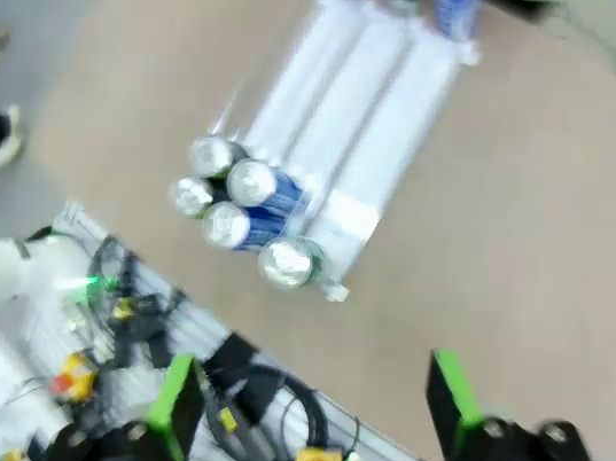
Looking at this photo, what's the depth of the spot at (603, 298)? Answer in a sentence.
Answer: The spot at (603, 298) sits 44.1 centimetres from the camera.
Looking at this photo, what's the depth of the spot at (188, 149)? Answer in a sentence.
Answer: The spot at (188, 149) sits 61.8 centimetres from the camera.
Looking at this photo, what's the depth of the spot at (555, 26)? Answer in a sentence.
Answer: The spot at (555, 26) sits 123.1 centimetres from the camera.
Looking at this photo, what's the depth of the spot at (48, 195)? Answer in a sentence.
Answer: The spot at (48, 195) sits 187.2 centimetres from the camera.
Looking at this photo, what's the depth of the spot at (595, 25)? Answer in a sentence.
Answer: The spot at (595, 25) sits 118.2 centimetres from the camera.
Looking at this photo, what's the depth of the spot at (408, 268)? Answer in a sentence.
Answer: The spot at (408, 268) sits 51.8 centimetres from the camera.
